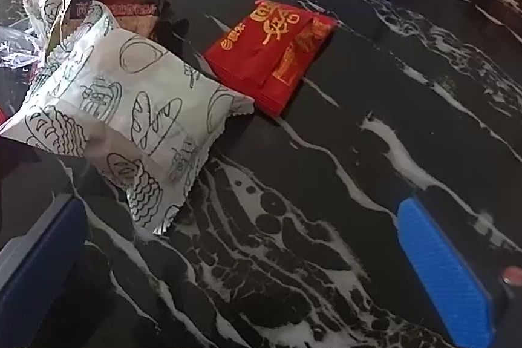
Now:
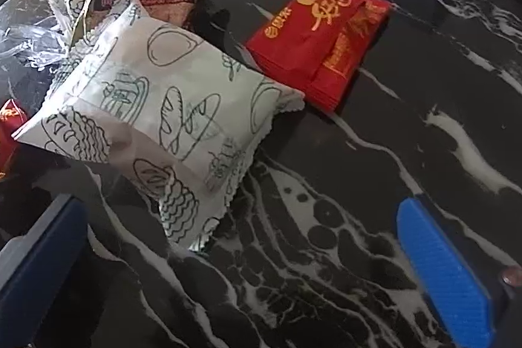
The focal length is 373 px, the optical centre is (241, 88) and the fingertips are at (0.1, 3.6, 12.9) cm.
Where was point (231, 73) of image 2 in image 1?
[192, 81]
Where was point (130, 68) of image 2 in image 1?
[105, 74]
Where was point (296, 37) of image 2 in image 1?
[248, 50]
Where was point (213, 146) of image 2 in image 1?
[175, 143]
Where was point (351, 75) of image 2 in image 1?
[296, 85]
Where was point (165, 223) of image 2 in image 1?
[133, 209]
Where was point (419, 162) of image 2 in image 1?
[353, 161]
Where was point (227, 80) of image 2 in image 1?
[188, 87]
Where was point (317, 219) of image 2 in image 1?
[263, 208]
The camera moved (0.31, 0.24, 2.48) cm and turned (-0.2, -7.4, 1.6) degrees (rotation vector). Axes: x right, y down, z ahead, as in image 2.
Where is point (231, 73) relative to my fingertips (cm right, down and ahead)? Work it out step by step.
Match in image 1: (192, 81)
Lens distortion: small
Without the rotation = (192, 81) rotated by (0.2, 7.4, -1.6) degrees = (240, 80)
Parallax in x = 240 - 231 = 9 px, too small to triangulate
Depth ~ 14.9 cm
Right of the camera = (x - centre x) * depth / focal length = (231 - 241) * 14.9 / 373 = -0.4 cm
Down from the camera = (y - centre y) * depth / focal length = (73 - 88) * 14.9 / 373 = -0.6 cm
From the fingertips = (right, down, depth) - fingertips = (-0.4, -0.6, 14.9) - (0.1, 3.6, 12.9) = (-0.5, -4.2, 2.0) cm
Would closing now pinch that exact spot? no
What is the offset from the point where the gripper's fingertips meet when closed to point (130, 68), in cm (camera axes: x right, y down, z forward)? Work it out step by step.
Match in image 1: (105, 74)
Lens distortion: too large to triangulate
Depth ~ 14.0 cm
Right of the camera = (x - centre x) * depth / focal length = (130 - 241) * 14.0 / 373 = -4.2 cm
Down from the camera = (y - centre y) * depth / focal length = (68 - 88) * 14.0 / 373 = -0.8 cm
From the fingertips = (right, down, depth) - fingertips = (-4.2, -0.8, 14.0) - (0.1, 3.6, 12.9) = (-4.3, -4.4, 1.1) cm
Would closing now pinch that exact spot? no
